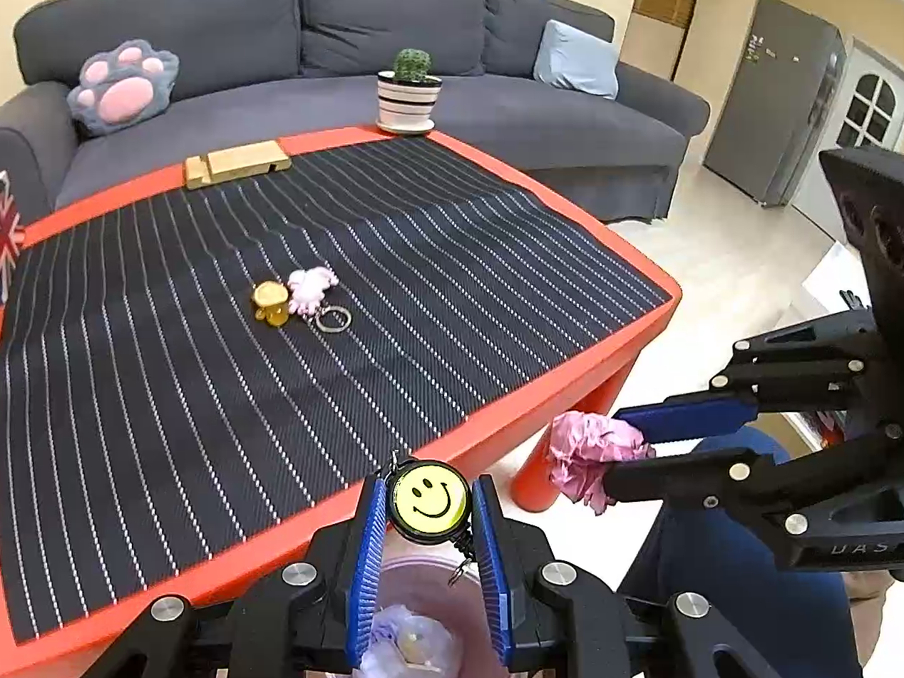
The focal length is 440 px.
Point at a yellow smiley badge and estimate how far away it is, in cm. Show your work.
Position in the image: (429, 497)
Edges: (429, 460), (429, 544)
Size in pixels = 544 - 460 = 84 px
True size ≈ 2.4 cm
Depth = focal length * true size / size in pixels = 440 * 2.4 / 84 = 12.6 cm
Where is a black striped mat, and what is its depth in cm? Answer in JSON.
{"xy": [211, 341], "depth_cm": 27.3}
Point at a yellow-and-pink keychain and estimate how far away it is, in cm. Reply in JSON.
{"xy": [299, 301], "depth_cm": 29.3}
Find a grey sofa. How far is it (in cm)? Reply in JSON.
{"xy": [423, 23], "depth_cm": 101.8}
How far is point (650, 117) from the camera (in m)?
1.390
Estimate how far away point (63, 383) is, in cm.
22.9
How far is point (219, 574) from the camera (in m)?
0.179
